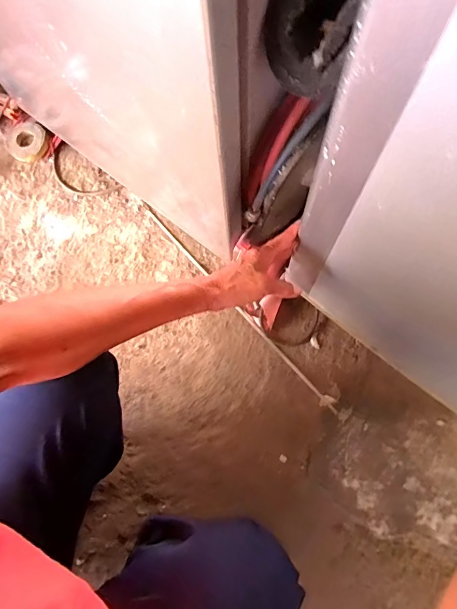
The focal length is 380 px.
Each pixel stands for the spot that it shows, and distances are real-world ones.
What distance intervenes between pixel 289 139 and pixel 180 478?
1.747 feet

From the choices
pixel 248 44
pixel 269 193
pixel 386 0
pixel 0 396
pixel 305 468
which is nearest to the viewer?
pixel 386 0

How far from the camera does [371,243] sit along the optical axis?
1.199 feet

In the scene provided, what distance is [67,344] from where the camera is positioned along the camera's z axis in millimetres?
330

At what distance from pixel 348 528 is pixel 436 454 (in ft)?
0.605

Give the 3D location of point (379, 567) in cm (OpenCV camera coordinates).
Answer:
(22.8, 39.9, 58.8)

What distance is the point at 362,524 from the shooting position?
1.986ft

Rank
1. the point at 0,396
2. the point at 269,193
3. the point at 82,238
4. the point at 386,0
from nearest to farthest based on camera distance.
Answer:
1. the point at 386,0
2. the point at 0,396
3. the point at 269,193
4. the point at 82,238

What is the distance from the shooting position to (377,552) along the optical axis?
593 mm

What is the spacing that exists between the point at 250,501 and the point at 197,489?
8.8 cm

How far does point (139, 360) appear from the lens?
68.7 centimetres

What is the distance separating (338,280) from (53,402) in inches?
13.89

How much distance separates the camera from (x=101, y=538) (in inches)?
24.46

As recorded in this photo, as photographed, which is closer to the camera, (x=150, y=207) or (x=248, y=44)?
(x=248, y=44)

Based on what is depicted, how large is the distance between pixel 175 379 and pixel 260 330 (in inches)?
6.74

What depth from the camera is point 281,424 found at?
64.1 centimetres

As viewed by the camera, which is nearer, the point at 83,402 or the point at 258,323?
the point at 83,402

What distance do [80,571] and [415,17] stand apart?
76.5cm

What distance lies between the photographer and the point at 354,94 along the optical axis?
24.5 centimetres

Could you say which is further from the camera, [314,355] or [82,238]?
[82,238]

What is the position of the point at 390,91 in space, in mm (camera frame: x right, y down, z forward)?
(95, -125, 223)

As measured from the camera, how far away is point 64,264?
74.1 centimetres

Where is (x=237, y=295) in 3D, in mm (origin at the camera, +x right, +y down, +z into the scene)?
(9, -10, 418)
